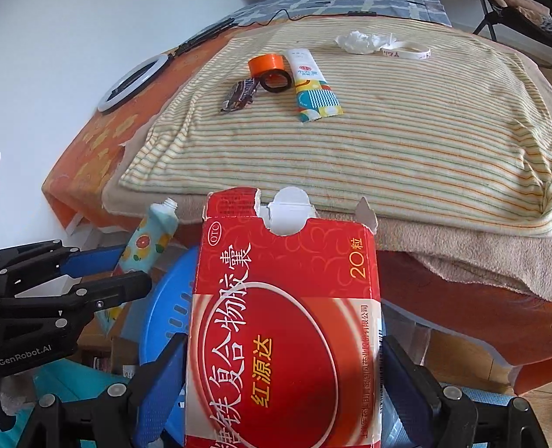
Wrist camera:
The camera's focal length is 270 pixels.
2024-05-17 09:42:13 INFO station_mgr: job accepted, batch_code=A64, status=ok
Checking: how far is the spot at x=179, y=190 from my camera right now in centimeters?
25.9 cm
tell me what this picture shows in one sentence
a gripper holds up a red box with chinese writing in front of a table covered by a striped cloth with a few small items on it, while another black gripper holds a colourful tube on the left.
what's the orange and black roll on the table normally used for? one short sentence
it looks like rolls of tape, which are used for sticking or sealing things.
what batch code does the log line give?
batch code A64
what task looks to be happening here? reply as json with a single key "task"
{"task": "picking up and moving items around a cloth-covered table with grippers"}
